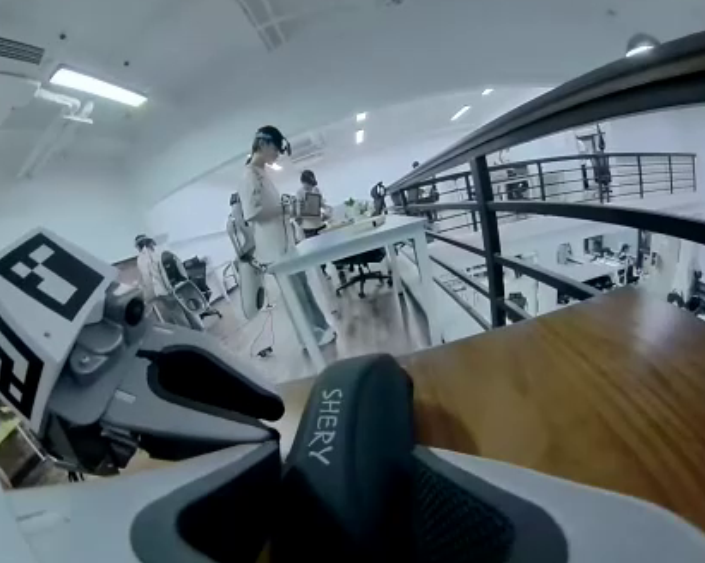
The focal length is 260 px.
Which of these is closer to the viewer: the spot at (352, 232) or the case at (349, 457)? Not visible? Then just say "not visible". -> It's the case at (349, 457).
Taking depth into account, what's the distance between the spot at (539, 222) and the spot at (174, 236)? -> They're about 20 ft apart.
